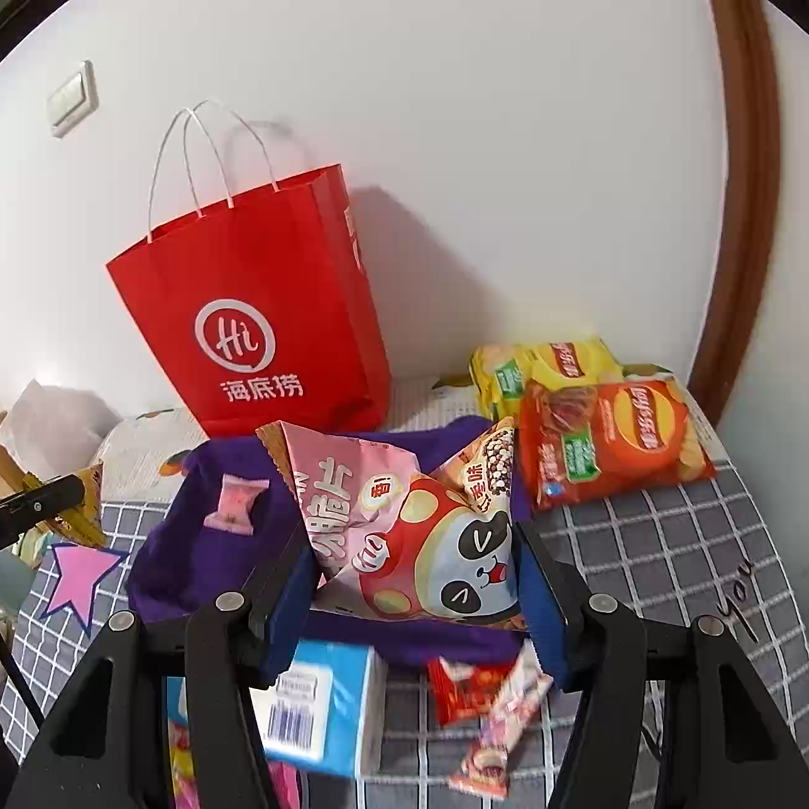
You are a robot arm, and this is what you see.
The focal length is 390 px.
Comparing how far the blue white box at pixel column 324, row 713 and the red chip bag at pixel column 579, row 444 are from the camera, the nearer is the blue white box.
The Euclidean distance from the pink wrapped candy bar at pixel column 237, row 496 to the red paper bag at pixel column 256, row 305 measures 18.6 centimeters.
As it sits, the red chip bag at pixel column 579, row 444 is 7.0 centimeters tall.
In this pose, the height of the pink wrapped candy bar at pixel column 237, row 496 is 2.6 centimeters.
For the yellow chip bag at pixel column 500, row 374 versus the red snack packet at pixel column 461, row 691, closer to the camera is the red snack packet.
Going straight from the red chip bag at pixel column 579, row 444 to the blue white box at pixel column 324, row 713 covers 28.2 centimeters.
